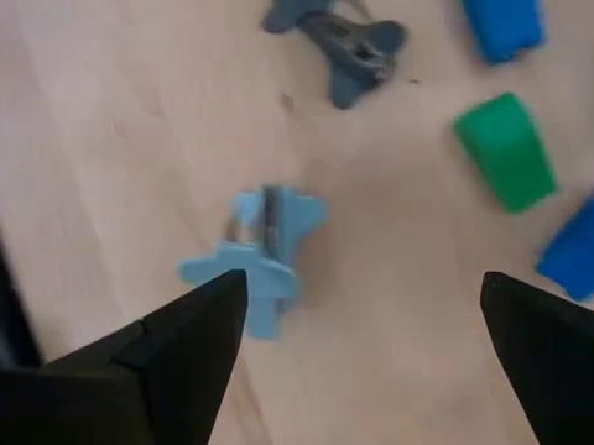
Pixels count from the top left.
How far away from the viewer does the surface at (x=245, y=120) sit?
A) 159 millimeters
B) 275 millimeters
A)
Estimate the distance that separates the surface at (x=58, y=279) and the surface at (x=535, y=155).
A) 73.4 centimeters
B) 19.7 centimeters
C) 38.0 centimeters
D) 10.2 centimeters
B)
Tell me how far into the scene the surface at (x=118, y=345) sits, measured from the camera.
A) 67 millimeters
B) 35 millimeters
A)
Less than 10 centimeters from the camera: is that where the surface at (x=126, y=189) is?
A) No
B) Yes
A)
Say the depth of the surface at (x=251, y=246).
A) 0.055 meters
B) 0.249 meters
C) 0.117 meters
C)
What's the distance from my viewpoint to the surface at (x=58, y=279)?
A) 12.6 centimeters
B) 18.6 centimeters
B)
